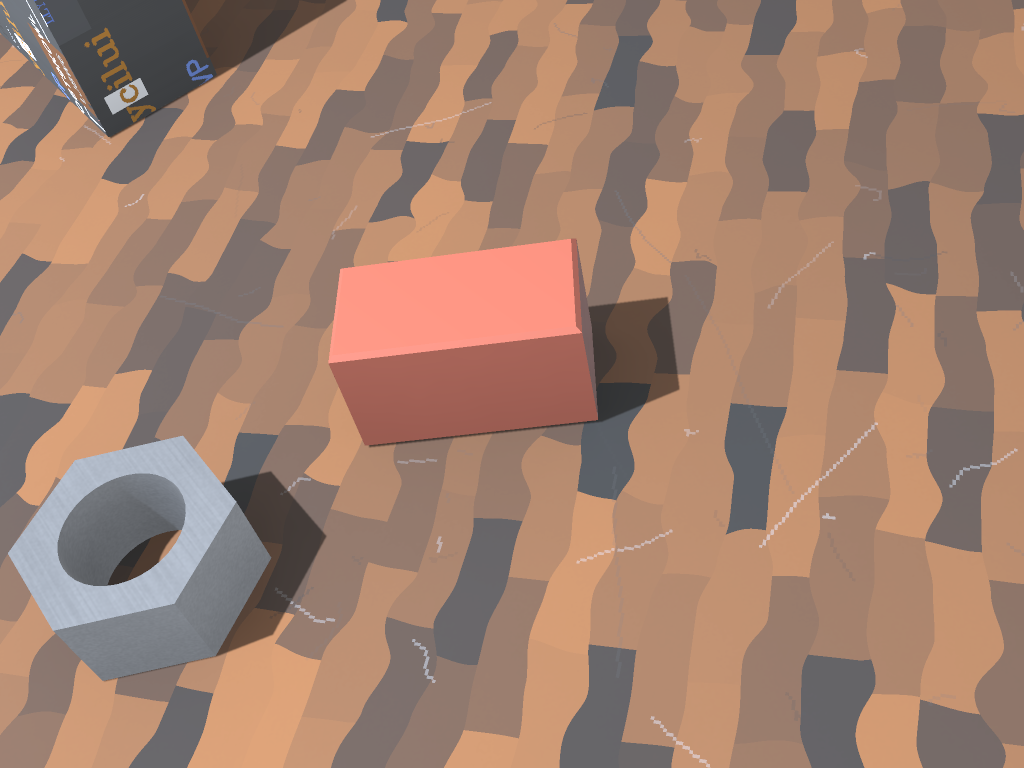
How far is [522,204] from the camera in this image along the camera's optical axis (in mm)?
287

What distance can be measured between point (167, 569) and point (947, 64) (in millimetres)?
224

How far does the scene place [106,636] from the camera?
208 millimetres

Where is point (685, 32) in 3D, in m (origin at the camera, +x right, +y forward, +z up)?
(0.048, 0.321, 0.098)

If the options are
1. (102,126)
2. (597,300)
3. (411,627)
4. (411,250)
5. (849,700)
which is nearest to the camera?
(849,700)

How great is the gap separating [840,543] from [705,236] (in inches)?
3.41

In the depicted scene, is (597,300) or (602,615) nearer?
(602,615)

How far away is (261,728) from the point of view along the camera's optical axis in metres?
0.208

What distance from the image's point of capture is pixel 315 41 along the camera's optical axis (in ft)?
1.151

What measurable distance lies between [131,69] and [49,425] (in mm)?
117

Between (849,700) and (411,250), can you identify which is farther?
(411,250)

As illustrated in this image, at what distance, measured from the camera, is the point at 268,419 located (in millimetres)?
256

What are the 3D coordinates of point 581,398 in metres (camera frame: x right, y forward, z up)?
(0.014, 0.233, -0.003)

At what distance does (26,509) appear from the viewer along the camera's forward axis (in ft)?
0.823

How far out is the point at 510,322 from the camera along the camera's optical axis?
0.727 ft

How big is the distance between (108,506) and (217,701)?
0.149ft

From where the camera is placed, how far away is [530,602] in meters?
0.215
